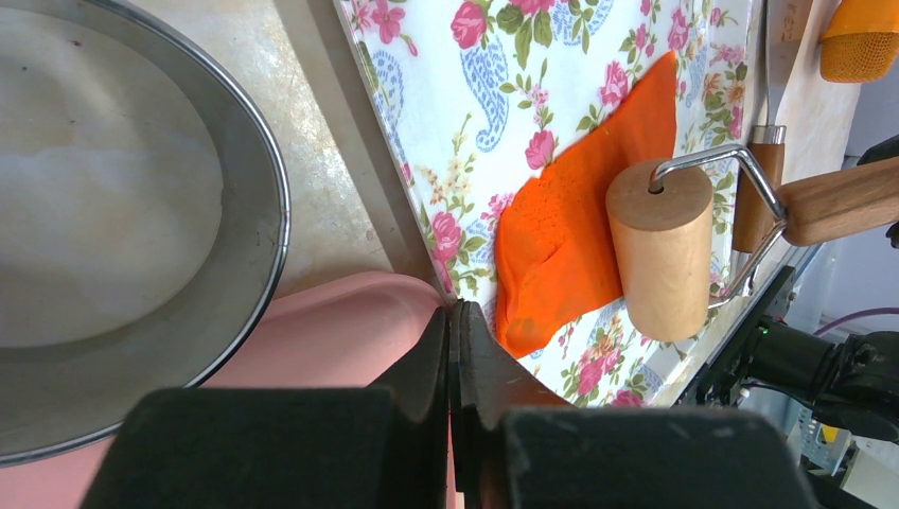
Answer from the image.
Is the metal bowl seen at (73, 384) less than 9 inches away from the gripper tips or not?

yep

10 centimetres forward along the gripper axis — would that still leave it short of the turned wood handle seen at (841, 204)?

nope

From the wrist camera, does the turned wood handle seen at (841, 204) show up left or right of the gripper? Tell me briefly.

The turned wood handle seen at (841, 204) is positioned to the gripper's right.

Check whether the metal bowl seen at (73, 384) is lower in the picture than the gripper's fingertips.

Yep.

